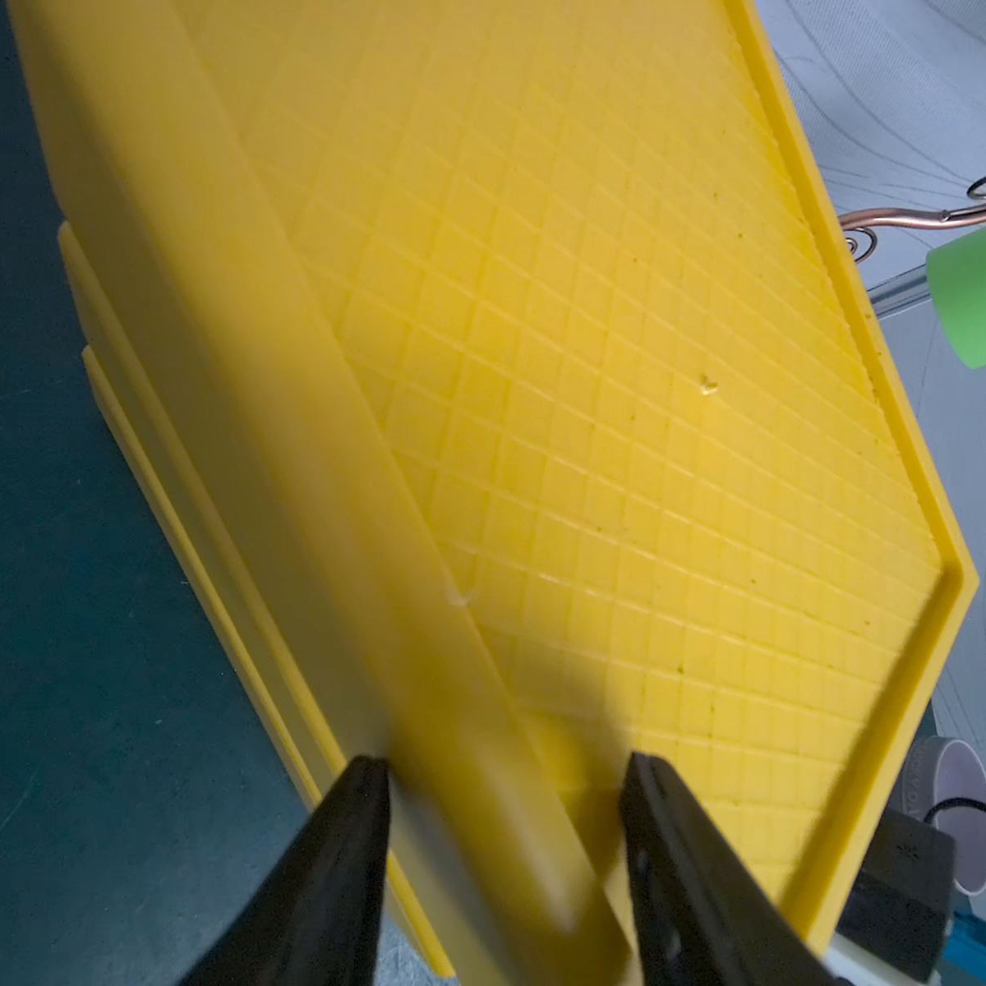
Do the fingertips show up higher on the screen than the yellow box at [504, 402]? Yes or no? No
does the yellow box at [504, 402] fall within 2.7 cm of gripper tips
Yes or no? No
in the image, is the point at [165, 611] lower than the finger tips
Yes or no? No
